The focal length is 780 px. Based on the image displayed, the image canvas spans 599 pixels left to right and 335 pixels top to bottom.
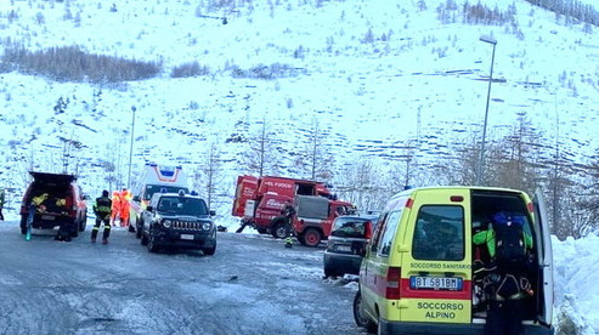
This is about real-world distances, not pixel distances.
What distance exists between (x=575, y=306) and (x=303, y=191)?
93.3ft

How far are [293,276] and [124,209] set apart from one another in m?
23.1

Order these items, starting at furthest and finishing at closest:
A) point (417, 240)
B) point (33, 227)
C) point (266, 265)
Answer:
point (33, 227) → point (266, 265) → point (417, 240)

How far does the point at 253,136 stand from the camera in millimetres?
76174

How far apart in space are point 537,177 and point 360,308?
1182 inches

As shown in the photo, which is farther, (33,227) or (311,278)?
(33,227)

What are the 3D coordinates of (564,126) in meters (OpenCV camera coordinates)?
(26.62, -4.09, 77.92)

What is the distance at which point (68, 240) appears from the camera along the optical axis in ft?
87.9

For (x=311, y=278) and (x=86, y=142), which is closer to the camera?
(x=311, y=278)

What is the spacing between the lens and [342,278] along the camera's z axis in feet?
61.2

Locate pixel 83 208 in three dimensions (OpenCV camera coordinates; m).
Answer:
(-8.29, 1.56, 30.10)

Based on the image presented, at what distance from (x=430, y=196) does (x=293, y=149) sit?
213 ft

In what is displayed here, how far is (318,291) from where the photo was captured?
16193mm

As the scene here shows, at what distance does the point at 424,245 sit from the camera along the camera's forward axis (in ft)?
27.3

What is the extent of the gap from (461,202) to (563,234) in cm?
2872

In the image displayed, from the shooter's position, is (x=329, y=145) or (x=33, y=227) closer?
(x=33, y=227)

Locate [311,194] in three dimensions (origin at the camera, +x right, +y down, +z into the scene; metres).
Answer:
(0.60, 1.35, 38.42)

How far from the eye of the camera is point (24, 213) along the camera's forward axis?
87.1 ft

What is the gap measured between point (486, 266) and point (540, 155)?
54.1 metres

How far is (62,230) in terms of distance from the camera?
27053 mm

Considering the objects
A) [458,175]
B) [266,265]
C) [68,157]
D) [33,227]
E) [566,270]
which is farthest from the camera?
[68,157]

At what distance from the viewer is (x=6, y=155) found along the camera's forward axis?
233 ft

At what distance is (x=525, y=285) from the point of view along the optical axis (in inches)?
332
